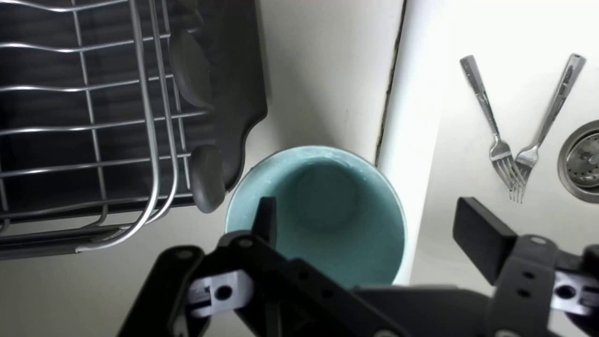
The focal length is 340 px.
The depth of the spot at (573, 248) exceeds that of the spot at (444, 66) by 18.8 centimeters.
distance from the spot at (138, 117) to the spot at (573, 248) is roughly 55.4 centimeters
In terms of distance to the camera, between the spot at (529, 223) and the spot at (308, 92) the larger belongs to the spot at (529, 223).
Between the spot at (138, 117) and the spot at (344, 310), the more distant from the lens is the spot at (138, 117).
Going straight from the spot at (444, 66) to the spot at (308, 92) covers 11.3 centimeters.
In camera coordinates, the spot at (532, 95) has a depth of 45.3 centimeters.
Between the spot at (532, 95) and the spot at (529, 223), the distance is 17.2 centimeters.
